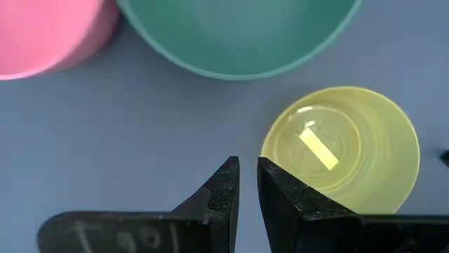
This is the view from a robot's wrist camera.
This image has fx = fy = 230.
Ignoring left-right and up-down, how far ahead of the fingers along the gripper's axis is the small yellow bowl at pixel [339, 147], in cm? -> 10.8 centimeters
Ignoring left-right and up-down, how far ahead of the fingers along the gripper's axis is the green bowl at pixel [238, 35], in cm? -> 12.9 centimeters
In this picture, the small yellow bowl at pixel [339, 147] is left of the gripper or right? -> right
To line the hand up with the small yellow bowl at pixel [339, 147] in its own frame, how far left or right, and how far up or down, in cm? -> 10.4 centimeters to the right and 4.2 centimeters down
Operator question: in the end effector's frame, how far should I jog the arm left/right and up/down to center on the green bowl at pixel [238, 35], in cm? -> 0.2 centimeters to the right and 6.1 centimeters up
